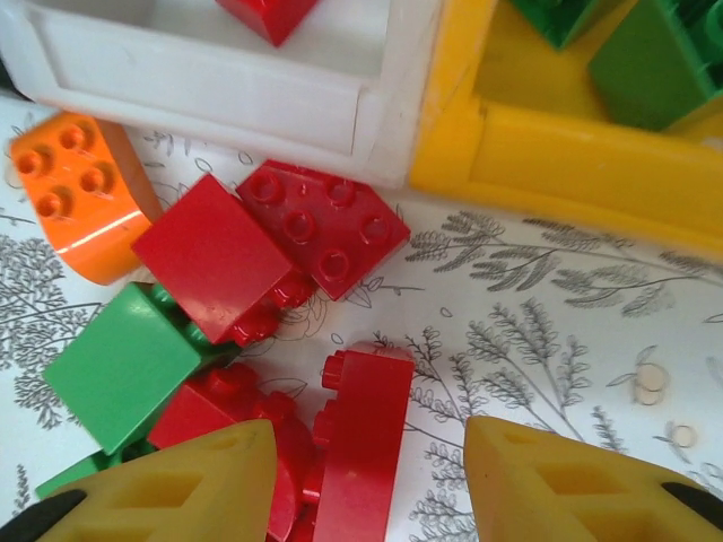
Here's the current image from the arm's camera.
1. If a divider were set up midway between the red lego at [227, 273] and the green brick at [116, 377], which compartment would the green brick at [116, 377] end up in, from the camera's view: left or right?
Left.
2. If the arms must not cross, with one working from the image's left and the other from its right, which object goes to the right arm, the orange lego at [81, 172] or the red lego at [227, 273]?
The red lego.
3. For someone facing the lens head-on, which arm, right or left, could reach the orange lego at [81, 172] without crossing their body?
Right.
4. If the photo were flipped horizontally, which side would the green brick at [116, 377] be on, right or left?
Right.
